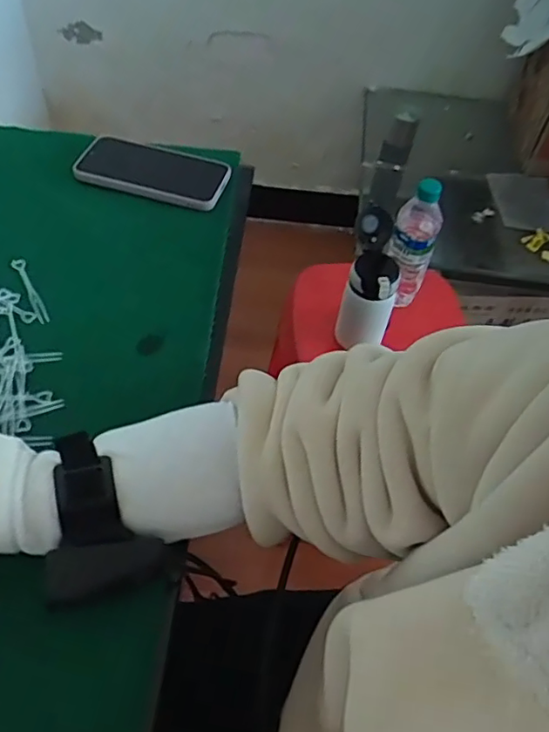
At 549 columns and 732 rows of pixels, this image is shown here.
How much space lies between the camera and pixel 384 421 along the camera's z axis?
0.321 m

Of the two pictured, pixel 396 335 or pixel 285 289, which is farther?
pixel 285 289

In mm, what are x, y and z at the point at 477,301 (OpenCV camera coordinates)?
(470, -150, 1360)

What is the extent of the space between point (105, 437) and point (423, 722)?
0.811 ft

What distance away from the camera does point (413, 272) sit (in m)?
0.896

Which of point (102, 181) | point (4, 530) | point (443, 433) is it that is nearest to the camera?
point (443, 433)

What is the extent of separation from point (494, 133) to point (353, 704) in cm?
121.8

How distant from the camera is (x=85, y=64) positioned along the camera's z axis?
1.435 metres

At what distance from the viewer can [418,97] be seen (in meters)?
1.409

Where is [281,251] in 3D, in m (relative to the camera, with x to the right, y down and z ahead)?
(0.020, -0.312, 1.602)

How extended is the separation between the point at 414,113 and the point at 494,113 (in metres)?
0.193

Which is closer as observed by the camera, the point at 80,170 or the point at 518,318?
the point at 80,170

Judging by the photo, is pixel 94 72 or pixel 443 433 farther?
pixel 94 72

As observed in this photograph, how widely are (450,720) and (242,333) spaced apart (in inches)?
51.32

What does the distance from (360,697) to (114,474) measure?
0.194 metres

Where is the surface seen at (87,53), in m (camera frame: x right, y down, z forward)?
(-0.446, -0.745, 1.405)

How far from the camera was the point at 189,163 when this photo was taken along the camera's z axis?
2.118 ft

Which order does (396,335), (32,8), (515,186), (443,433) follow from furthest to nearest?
(32,8) → (515,186) → (396,335) → (443,433)

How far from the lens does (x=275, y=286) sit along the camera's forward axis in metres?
1.586

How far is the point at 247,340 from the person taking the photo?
152.5 cm

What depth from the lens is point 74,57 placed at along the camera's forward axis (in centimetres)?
142.7

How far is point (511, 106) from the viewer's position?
3.969ft

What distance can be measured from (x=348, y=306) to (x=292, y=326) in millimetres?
113
